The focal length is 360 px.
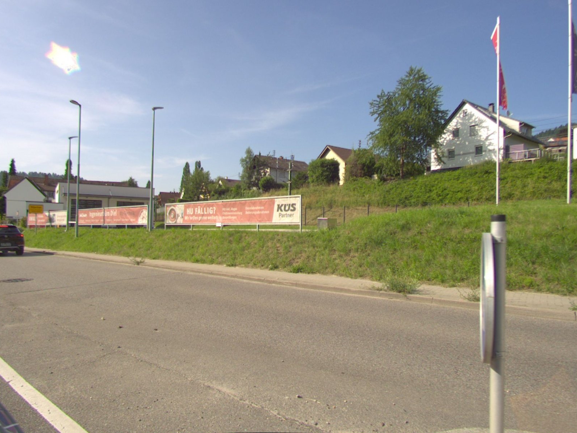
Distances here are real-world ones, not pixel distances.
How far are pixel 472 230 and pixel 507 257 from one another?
4.42 feet

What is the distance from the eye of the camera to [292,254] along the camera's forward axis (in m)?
10.4

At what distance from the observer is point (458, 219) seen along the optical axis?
9.77 metres

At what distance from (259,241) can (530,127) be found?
5067 centimetres

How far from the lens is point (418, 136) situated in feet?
151

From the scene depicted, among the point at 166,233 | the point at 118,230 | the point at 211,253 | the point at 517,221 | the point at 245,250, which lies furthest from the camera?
the point at 118,230

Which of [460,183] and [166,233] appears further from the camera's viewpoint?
[460,183]

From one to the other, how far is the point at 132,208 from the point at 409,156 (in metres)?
39.8

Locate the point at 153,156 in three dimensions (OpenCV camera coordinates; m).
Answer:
(-6.66, -2.87, 17.32)

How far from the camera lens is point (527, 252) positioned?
7969 mm

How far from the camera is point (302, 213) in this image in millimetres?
12437

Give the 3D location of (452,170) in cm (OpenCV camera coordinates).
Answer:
(1807, -499, 4109)

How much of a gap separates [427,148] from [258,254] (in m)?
41.2

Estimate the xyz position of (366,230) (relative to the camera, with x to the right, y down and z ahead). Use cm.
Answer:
(219, 38, 1031)

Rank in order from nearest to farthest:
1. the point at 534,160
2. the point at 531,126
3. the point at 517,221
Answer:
the point at 517,221 → the point at 534,160 → the point at 531,126

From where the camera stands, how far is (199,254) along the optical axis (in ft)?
34.6

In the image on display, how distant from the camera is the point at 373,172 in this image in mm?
57297

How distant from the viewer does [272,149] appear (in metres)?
78.2

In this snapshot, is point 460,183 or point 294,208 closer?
point 294,208

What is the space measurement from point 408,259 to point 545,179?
30.5m

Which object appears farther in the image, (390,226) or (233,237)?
(233,237)

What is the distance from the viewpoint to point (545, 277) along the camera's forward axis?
23.8 ft

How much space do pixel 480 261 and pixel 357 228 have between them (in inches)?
130
